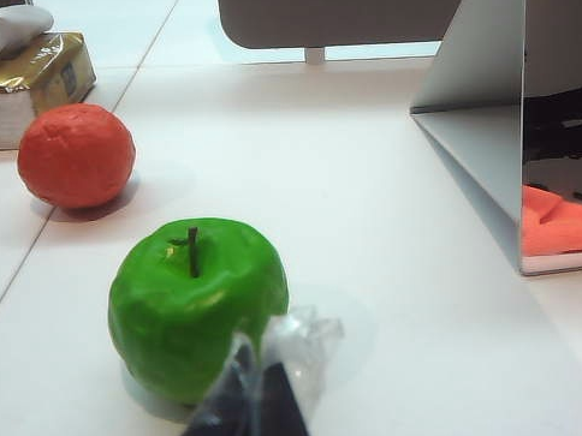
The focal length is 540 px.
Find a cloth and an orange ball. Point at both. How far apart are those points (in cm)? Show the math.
Cloth: pixel (557, 227), depth ~ 30.8 cm
Orange ball: pixel (76, 149), depth ~ 34.8 cm
Gap in the image plane ~ 29.1 cm
Depth gap = 34.8 - 30.8 = 4.0 cm
Straight-line distance = sqrt(gap in the image plane**2 + depth gap**2) = sqrt(29.1**2 + 4.0**2) = 29.4 cm
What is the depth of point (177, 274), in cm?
23.1
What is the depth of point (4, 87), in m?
0.435
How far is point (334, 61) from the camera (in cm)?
62.8
